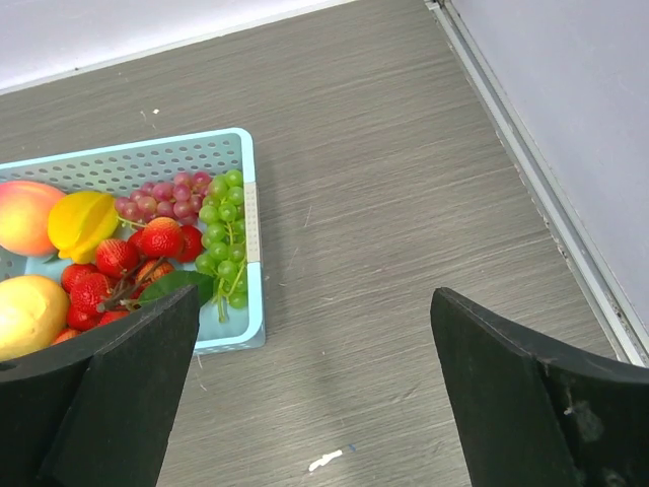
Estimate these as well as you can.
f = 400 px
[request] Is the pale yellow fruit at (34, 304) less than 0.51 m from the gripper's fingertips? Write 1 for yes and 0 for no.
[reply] 1
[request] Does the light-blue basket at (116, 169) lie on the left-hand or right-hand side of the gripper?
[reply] left
